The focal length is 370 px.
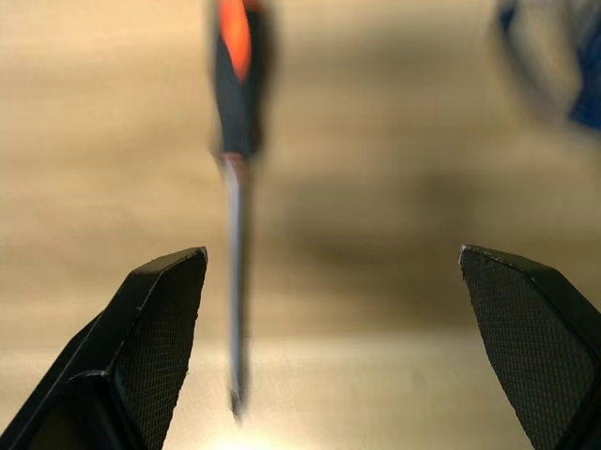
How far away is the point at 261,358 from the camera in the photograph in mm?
148

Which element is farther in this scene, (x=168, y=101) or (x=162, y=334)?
(x=168, y=101)

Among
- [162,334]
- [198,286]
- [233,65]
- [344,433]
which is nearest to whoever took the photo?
[162,334]

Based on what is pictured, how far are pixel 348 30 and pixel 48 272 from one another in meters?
0.175

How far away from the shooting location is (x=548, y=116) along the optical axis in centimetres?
15.8

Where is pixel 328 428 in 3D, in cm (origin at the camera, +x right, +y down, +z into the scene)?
(1.1, 7.8, 14.2)

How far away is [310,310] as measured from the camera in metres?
0.149

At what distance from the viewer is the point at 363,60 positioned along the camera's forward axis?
169 millimetres

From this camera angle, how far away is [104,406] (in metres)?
0.058

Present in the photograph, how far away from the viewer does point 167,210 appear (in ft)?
0.529

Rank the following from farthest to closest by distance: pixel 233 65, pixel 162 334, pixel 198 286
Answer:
pixel 233 65 > pixel 198 286 > pixel 162 334

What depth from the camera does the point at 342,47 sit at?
0.171m

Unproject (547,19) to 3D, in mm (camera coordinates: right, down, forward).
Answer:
(113, -95, 166)

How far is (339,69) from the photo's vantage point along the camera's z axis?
16.9 cm

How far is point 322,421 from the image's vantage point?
0.142m

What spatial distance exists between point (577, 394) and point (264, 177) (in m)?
0.128

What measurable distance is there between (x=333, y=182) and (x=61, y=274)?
0.125 m

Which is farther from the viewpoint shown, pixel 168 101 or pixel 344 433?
pixel 168 101

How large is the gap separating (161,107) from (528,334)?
0.165 m

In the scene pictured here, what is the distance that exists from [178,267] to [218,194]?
81 mm

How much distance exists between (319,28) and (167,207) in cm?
10.9

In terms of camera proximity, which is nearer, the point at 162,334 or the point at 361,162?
the point at 162,334

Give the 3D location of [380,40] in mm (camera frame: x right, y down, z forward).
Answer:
(38, -87, 170)
